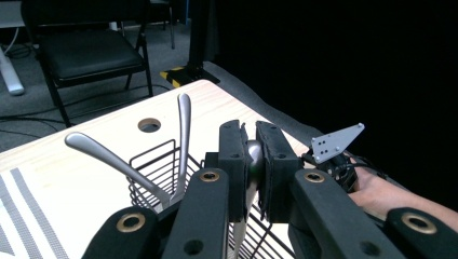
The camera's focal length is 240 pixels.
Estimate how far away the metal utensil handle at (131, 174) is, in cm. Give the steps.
Actual size ≈ 12.9 cm
Endpoints: (68, 134), (168, 198)
Size in pixels = √((168 − 68)² + (198 − 134)²) = 119 px
Distance from the camera = focal length × actual size / size in pixels = 240 × 12.9 / 119 = 26.0 cm
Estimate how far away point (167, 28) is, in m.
2.466
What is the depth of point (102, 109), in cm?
142.0
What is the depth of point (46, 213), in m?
0.348
